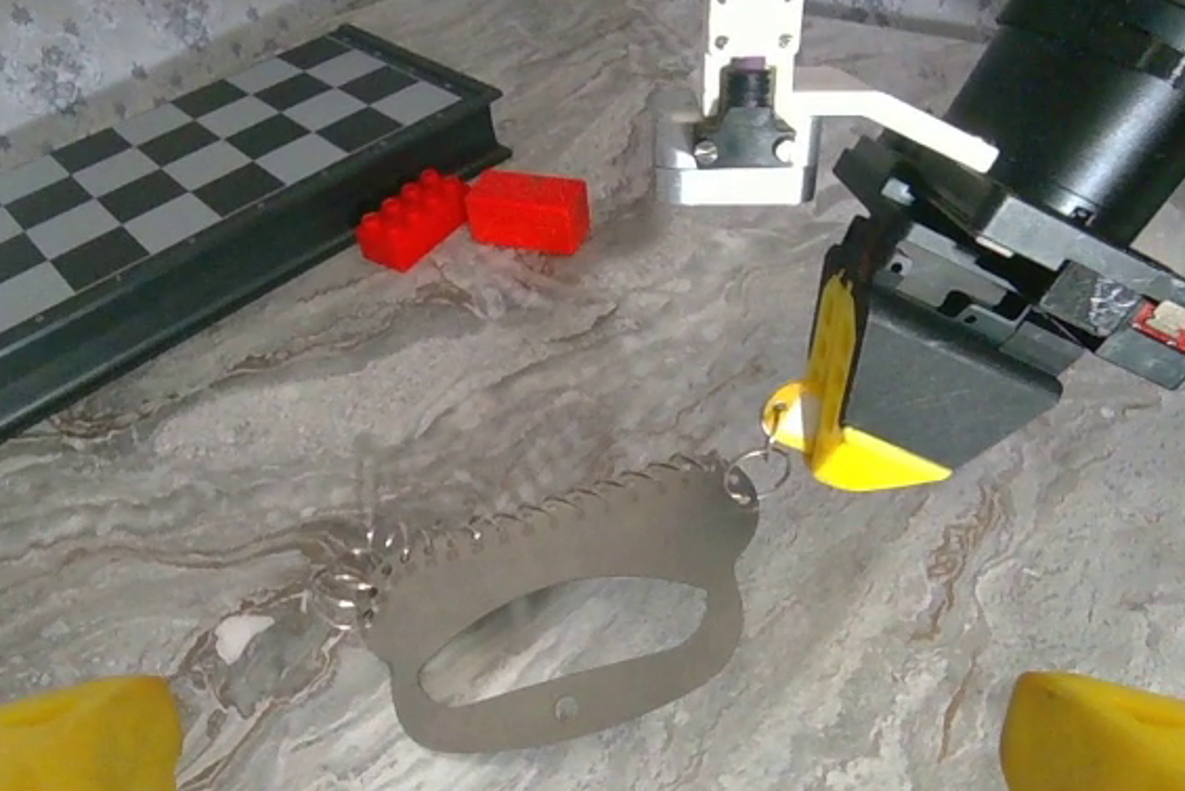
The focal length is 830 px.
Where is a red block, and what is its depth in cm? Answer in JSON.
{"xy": [514, 208], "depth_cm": 43.2}
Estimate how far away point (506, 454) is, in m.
0.353
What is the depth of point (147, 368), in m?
0.415
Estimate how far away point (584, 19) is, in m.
0.652
